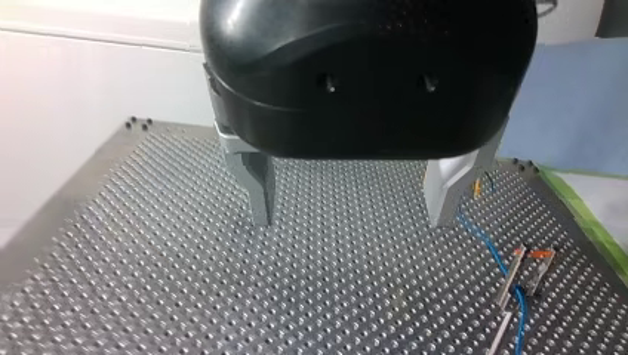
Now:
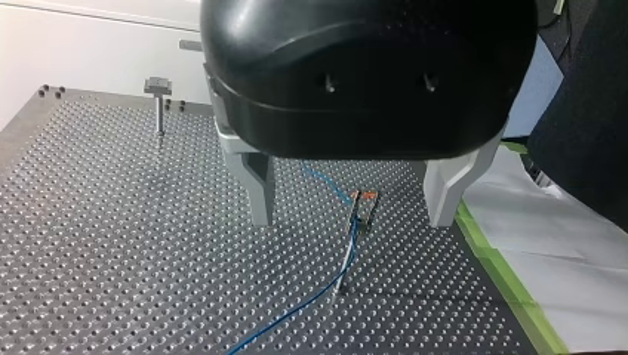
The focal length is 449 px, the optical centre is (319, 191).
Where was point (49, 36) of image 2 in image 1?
[143, 71]
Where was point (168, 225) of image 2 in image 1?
[254, 279]
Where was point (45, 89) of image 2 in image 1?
[132, 121]
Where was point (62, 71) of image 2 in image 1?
[154, 106]
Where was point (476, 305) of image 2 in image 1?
out of view
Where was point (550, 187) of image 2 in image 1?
out of view
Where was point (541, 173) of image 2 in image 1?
out of view
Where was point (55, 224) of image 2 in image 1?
[125, 273]
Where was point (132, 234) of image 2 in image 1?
[212, 289]
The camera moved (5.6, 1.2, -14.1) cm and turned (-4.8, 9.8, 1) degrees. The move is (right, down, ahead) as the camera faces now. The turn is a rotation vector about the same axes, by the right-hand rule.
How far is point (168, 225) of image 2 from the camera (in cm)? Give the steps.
Match in image 1: (254, 279)
Lens distortion: small
With the camera's turn undone = (254, 279) rotated by (4.8, -9.8, -1) degrees = (175, 245)
Shift in y = 245 - 225 = 20 px
Pixels from centre = 245 - 191 = 54 px
Depth = (focal length · move down - pixels from centre · move ahead) / shift = (449 · 1.2 - 54 · (-14.1)) / 20 = (538.8 - (-761.4)) / 20 = 1300.2 / 20 = 65.0 cm
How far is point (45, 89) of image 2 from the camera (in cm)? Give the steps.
Match in image 1: (132, 121)
Lens distortion: small
With the camera's turn undone = (132, 121) rotated by (4.8, -9.8, -1) degrees = (28, 78)
Shift in x = 28 - 45 = -17 px
Pixels from centre = 28 - 319 = -291 px
Depth = (focal length · move right - pixels from centre · move ahead) / shift = (449 · 5.6 - (-291) · (-14.1)) / (-17) = (2514.4 - 4103.1) / (-17) = -1588.7 / (-17) = 93.5 cm
